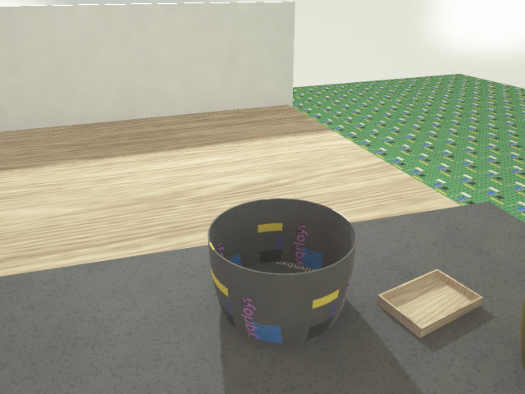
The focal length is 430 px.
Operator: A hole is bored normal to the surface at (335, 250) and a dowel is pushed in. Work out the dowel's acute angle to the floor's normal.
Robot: About 84°
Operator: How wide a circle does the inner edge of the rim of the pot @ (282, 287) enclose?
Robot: About 12.5 centimeters
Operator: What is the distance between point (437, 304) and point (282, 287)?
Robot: About 16.6 centimeters
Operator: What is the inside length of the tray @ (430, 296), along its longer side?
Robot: About 7.6 centimeters
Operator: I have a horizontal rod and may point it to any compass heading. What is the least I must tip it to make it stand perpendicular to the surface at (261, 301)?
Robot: About 3°
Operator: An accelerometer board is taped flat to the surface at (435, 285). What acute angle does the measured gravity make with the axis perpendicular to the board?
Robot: About 0°
